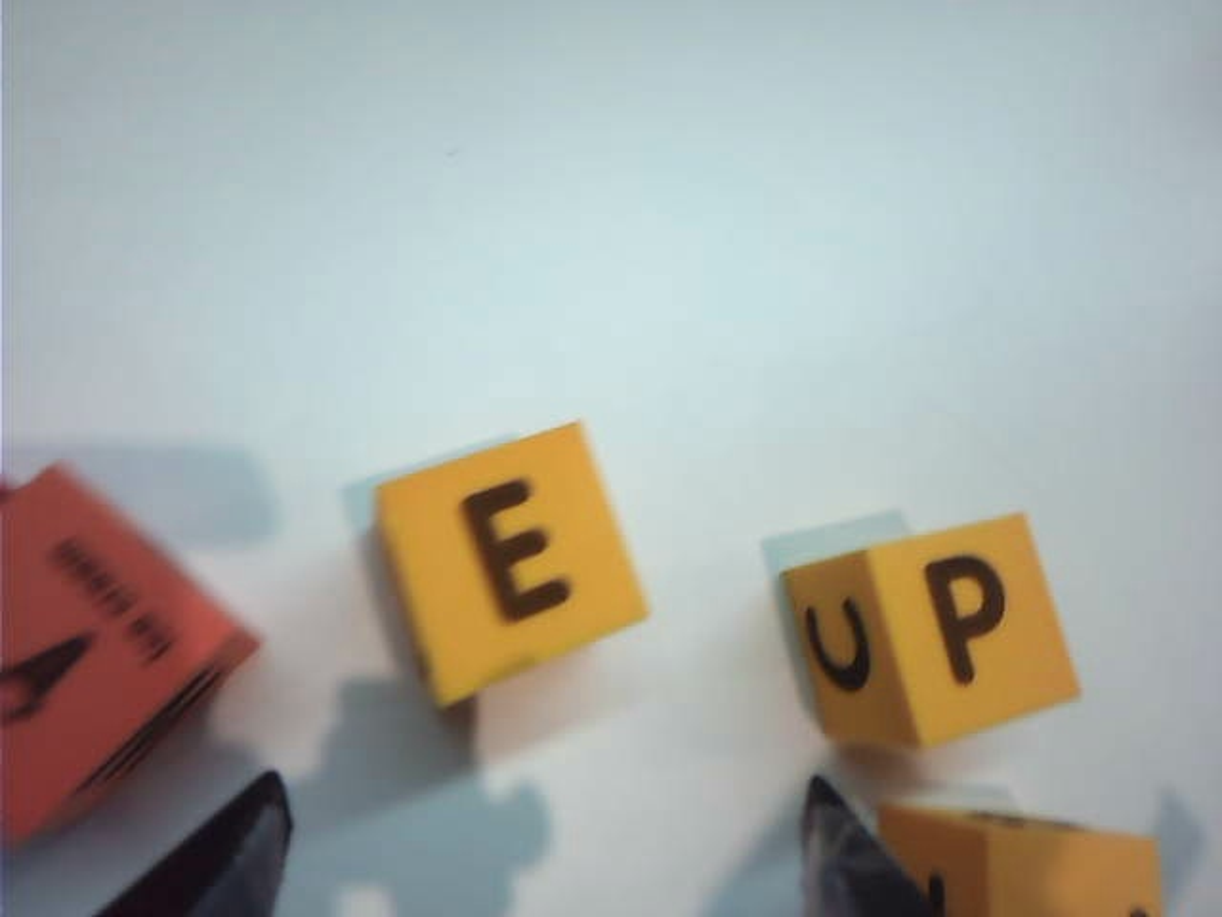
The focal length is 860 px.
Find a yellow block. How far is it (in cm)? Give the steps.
Position in the image: (510, 564)
Edges: (402, 598), (615, 523)
Span in pixels = √((615 - 402)² + (598 - 523)²) = 226 px
Actual span ≈ 5.1 cm
Distance from the camera = focal length · actual span / span in pixels = 860 · 5.1 / 226 = 19.4 cm
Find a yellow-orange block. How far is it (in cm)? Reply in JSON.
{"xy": [982, 864], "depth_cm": 21.0}
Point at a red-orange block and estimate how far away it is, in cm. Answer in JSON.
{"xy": [111, 648], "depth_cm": 17.0}
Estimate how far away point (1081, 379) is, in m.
0.316
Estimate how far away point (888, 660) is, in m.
0.219
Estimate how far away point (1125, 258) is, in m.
0.335
